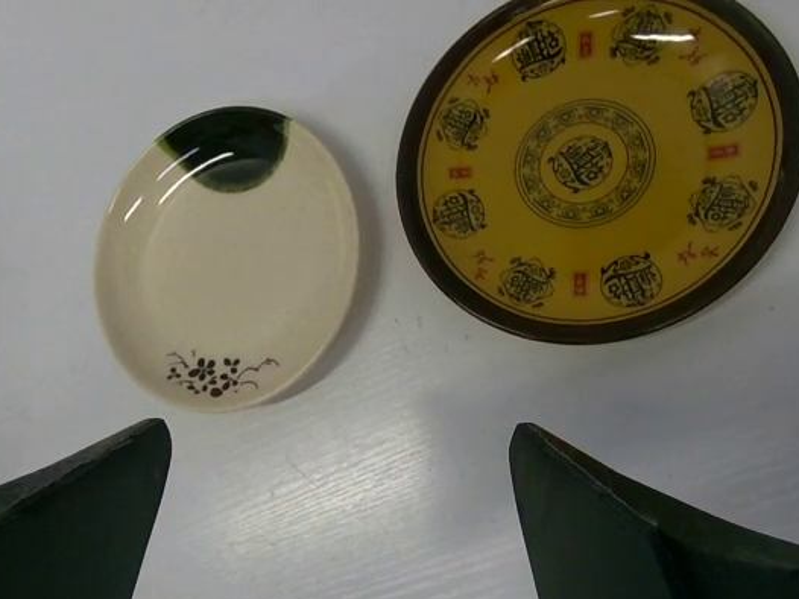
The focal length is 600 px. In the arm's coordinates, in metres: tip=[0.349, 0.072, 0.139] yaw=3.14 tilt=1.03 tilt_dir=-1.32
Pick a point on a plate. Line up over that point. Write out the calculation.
Plate: at (600, 163)
Spot straight below the gripper: (453, 433)
Error right in the picture ≈ 0.065 m
Error up in the picture ≈ 0.110 m
Picture right, in the arm's axes = (cos(yaw), sin(yaw)) = (cos(3.14), sin(3.14)) = (-1.000, 0.002)
Picture up, in the arm's axes = (-sin(yaw), cos(yaw)) = (-0.002, -1.000)
Move = error right * picture right + error up * picture up = 0.065 * (-1.000, 0.002) + 0.110 * (-0.002, -1.000) = (-0.065, -0.110) m
Goal = tip + move = (0.349, 0.072) + (-0.065, -0.110) = (0.284, -0.038) m
Length of the move = sqrt((-0.065)^2 + (-0.110)^2) = 0.128 m
Lined up already (within 0.02 m)? 0.128 >= 0.02, so no
